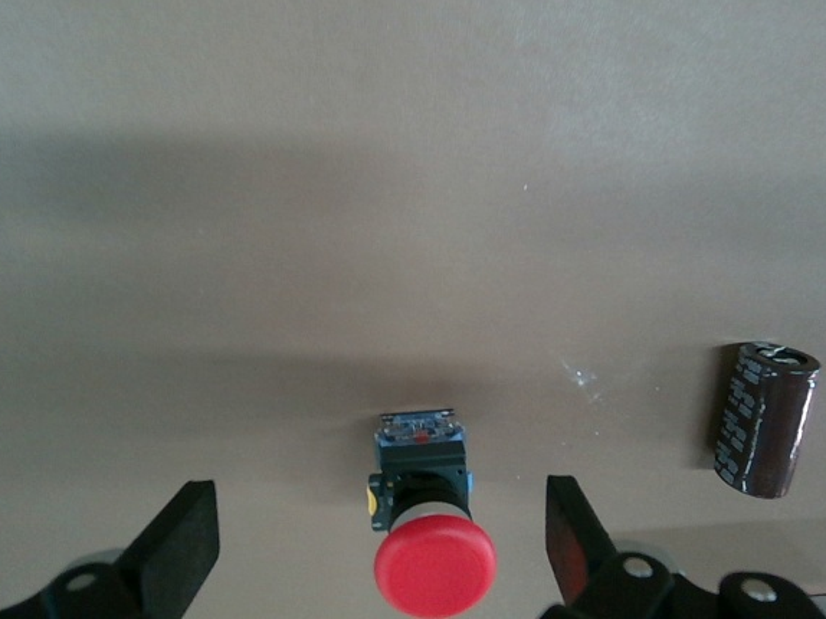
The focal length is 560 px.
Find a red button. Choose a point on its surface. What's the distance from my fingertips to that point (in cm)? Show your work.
Where the fingertips would meet: at (385, 490), depth ≈ 16.4 cm
Red button: at (436, 562), depth ≈ 17.4 cm
Ahead = object depth - fingertip depth = 17.4 - 16.4 = 1.0 cm
Right of the fingertips ≈ 1.5 cm
Down from the fingertips ≈ 2.6 cm
Distance = √(ahead² + right² + down²) = √(1.0² + 1.5² + 2.6²) = 3.2 cm
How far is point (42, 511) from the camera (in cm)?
23.8
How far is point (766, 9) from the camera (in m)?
0.21
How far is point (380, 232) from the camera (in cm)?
21.8
